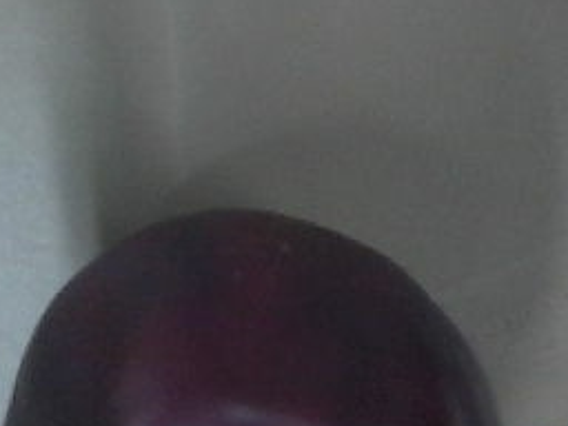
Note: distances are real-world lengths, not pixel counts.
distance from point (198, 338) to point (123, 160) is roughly 4.9cm
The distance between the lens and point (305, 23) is 17.8cm.
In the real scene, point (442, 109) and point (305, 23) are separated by 2.9cm, point to point.
